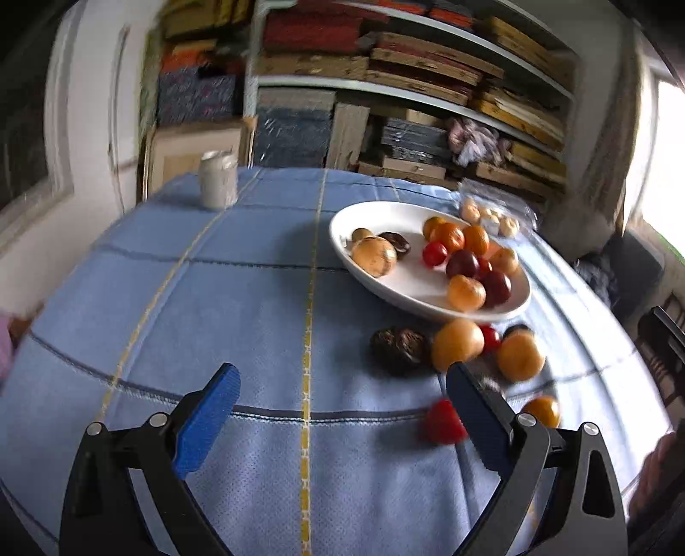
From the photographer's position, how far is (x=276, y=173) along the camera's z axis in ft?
1.818

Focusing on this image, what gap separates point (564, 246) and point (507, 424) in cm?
182.0

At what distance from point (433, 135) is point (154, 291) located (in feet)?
4.638

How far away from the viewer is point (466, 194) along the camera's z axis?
0.484 meters

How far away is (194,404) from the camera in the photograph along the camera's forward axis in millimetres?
74

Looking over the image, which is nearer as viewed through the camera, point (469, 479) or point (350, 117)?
point (469, 479)

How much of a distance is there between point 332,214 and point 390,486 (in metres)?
0.374

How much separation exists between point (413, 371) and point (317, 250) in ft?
0.612

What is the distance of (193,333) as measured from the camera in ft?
0.647

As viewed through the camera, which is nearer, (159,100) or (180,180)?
(180,180)

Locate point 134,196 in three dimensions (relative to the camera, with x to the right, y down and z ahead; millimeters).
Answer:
(-1197, -542, 1076)

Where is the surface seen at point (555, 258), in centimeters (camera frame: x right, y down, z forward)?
(46.6, -7.3, 43.7)

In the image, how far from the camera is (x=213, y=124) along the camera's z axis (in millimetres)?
1023

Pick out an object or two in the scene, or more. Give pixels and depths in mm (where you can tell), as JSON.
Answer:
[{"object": "white plate", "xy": [411, 295]}, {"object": "blue table", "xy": [239, 299], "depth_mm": 237}]

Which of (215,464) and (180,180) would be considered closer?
(215,464)

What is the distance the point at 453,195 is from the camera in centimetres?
60.3

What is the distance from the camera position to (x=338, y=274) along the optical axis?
28.7 cm

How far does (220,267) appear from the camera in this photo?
0.268 metres
